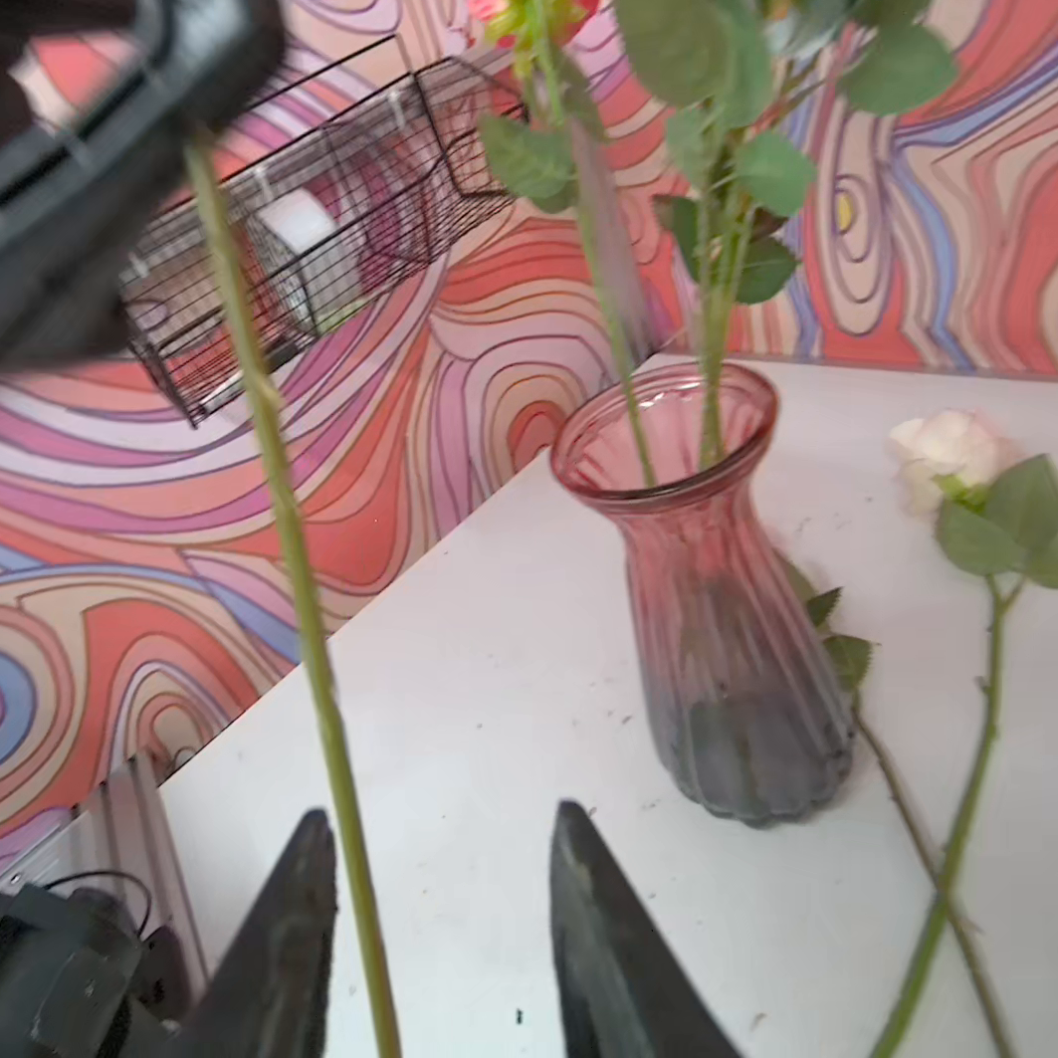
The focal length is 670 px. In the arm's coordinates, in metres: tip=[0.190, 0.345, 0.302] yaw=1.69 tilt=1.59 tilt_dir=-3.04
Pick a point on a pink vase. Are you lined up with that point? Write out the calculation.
Pink vase: at (726, 585)
Going straight down, the gripper lands: below the picture
Gap right in the picture: about 0.087 m
Gap up in the picture: about 0.180 m
Picture right, in the arm's axes = (cos(yaw), sin(yaw)) = (cos(1.69), sin(1.69)) = (-0.119, 0.993)
Picture up, in the arm's axes = (-sin(yaw), cos(yaw)) = (-0.993, -0.119)
Move = gap right * picture right + gap up * picture up = 0.087 * (-0.119, 0.993) + 0.180 * (-0.993, -0.119) = (-0.189, 0.065) m
Target = tip + move = (0.190, 0.345) + (-0.189, 0.065) = (0.001, 0.410) m
Distance to move = sqrt((-0.189)^2 + 0.065^2) = 0.200 m
Lined up (within 0.02 m)? 0.200 >= 0.02, so no
